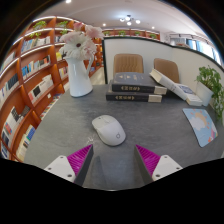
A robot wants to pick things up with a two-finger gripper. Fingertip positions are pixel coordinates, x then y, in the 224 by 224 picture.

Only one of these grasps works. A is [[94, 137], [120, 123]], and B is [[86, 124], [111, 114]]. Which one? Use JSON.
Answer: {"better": "A", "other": "slips"}

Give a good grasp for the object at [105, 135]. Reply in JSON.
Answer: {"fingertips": [[93, 138], [121, 123]]}

